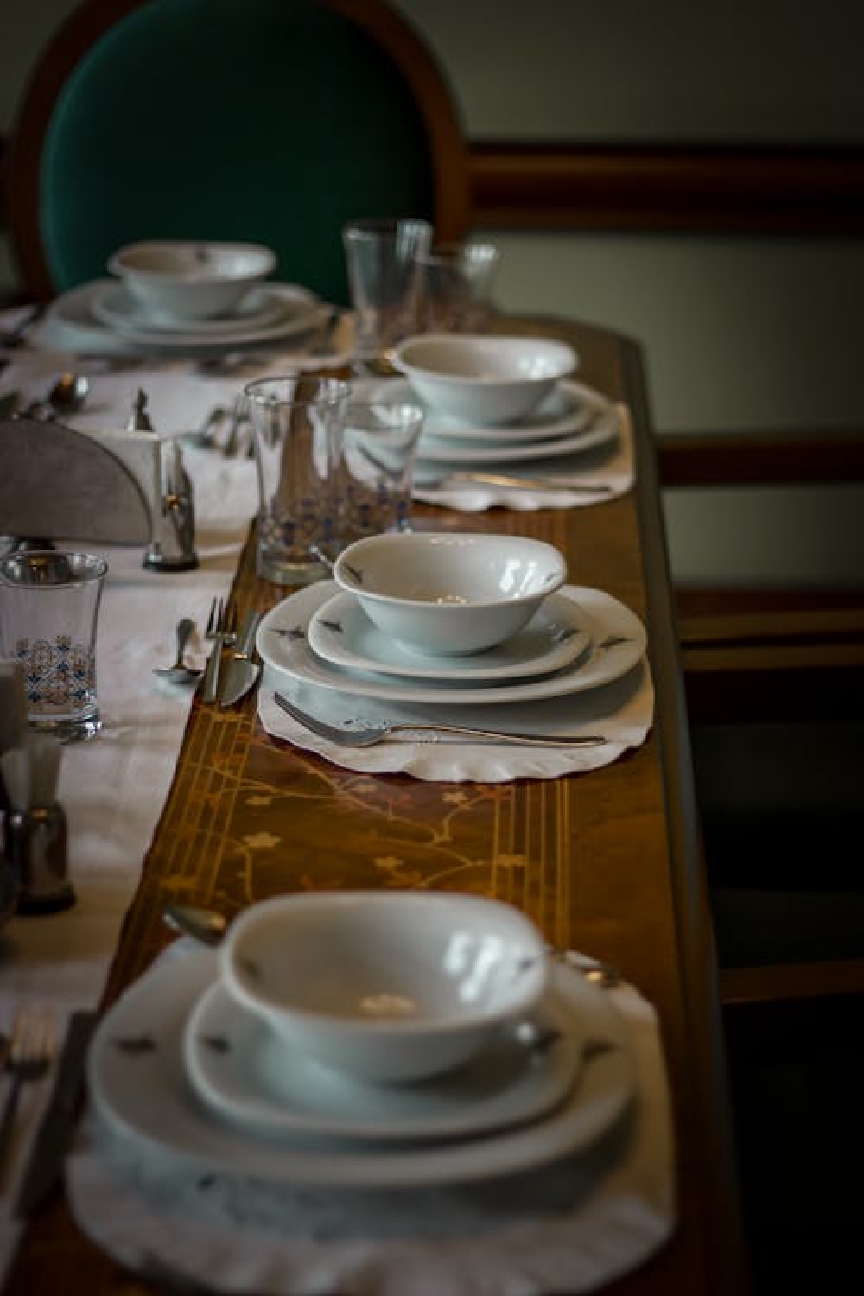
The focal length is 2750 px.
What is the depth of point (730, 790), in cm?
230.7
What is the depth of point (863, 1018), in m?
1.62
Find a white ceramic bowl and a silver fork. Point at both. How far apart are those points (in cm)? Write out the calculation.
White ceramic bowl: pixel (386, 975), depth: about 131.8 cm
Silver fork: pixel (412, 728), depth: about 171.6 cm
Offset in the image plane: about 10.7 cm
Depth offset = 171.6 - 131.8 = 39.8 cm
Distance = sqrt(offset in the image plane^2 + depth offset^2) = sqrt(10.7^2 + 39.8^2) = 41.2 cm
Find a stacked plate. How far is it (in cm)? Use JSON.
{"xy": [343, 1118], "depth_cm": 124.7}
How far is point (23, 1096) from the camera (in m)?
1.32
